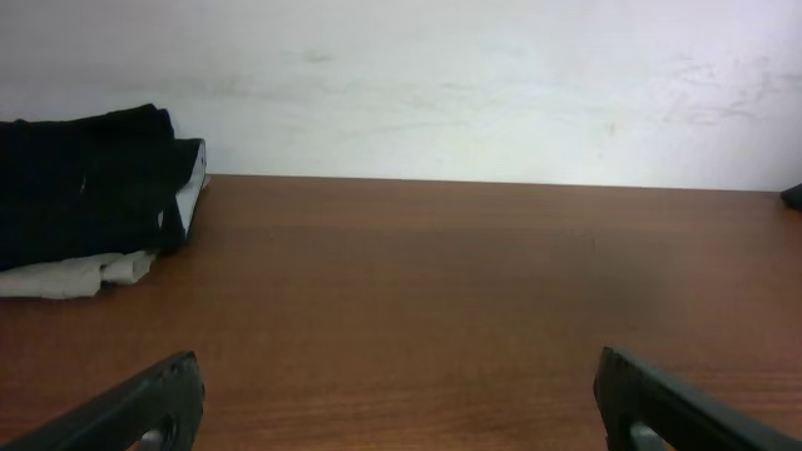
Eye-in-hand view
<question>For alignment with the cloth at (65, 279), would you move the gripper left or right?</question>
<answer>left</answer>
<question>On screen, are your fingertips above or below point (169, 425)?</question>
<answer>above</answer>
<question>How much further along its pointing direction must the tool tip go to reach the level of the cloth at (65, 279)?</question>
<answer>21.4 cm</answer>
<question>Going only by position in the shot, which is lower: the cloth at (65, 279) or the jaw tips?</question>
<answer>the jaw tips</answer>
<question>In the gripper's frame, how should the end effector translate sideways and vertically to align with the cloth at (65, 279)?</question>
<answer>left by 28.5 cm, down by 11.8 cm</answer>
